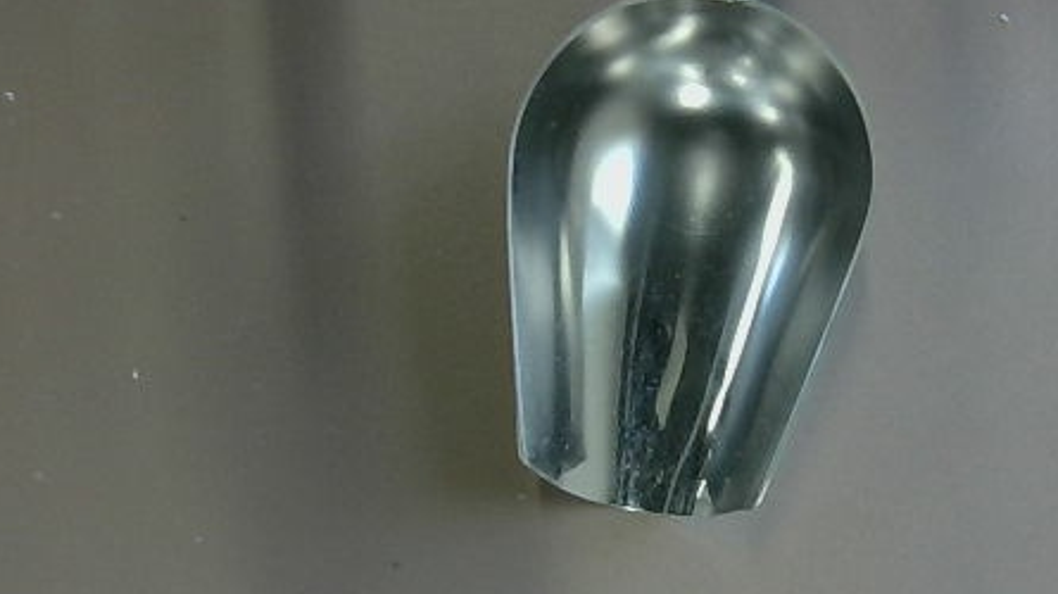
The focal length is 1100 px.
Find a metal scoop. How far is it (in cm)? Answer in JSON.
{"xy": [685, 312], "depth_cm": 30.4}
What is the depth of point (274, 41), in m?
0.33
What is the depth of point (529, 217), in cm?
29.5
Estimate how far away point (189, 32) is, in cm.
33.2
